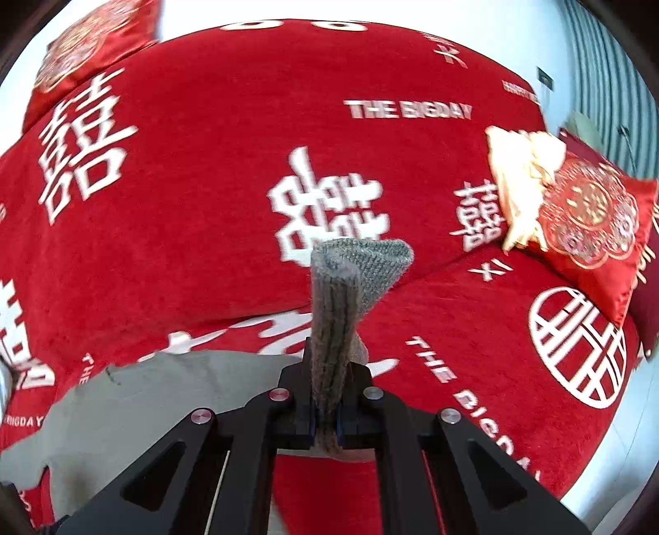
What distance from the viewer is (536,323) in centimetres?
32.0

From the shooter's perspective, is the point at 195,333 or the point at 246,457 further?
the point at 195,333

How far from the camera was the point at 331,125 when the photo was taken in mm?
359

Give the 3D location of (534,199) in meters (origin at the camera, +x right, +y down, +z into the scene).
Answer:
(0.507, -0.195, 0.427)

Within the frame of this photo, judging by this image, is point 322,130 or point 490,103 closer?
point 322,130

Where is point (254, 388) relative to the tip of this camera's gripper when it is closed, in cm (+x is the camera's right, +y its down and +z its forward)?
(-8.8, 10.1, 16.5)

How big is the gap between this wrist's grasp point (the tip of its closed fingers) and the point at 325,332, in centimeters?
7.4

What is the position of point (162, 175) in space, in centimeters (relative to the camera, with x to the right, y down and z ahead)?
(-23.5, -15.4, 29.3)

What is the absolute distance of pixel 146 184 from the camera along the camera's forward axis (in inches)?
11.28

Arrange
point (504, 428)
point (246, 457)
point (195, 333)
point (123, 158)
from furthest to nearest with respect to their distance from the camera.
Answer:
point (195, 333)
point (123, 158)
point (504, 428)
point (246, 457)

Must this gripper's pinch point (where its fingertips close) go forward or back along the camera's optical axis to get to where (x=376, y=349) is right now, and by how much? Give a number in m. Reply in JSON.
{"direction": "forward", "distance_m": 0.221}

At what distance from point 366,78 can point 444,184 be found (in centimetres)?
25.2

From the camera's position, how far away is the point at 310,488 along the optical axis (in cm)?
19.2

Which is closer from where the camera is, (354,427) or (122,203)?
(354,427)

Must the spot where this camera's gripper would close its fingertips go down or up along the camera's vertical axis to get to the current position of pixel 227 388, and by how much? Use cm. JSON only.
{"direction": "down", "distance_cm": 10.6}

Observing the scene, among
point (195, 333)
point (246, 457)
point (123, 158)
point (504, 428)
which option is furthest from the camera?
point (195, 333)

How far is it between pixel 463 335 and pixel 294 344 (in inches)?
10.57

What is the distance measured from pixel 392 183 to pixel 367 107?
0.148m

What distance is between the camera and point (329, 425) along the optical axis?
0.077 metres

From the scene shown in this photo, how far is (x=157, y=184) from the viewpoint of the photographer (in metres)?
0.294

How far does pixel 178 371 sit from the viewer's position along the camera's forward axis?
0.321 meters

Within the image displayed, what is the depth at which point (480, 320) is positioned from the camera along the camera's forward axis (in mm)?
367

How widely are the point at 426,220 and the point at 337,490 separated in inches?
17.46

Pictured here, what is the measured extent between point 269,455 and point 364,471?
0.730ft

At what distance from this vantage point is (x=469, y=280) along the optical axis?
0.454m

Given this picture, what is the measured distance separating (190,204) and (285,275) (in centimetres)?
17.9

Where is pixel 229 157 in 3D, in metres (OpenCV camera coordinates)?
(-0.137, -0.180, 0.322)
